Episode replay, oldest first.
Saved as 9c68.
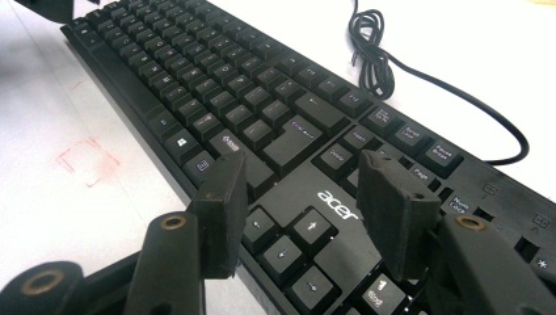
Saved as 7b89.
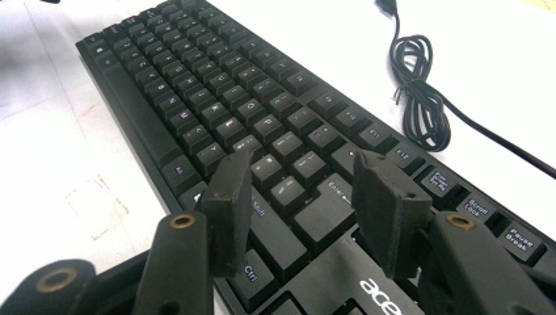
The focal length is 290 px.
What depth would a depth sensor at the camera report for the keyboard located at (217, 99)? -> ~19.9 centimeters
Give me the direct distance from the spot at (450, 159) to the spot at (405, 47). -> ~10.9 centimeters
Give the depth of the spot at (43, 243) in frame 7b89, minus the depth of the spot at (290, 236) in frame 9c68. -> 2.5 centimeters
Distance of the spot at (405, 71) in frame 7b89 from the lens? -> ~21.3 centimeters
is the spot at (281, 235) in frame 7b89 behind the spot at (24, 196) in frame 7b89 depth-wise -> No
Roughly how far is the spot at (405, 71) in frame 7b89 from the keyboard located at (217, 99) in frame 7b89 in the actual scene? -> ~14.1 centimeters
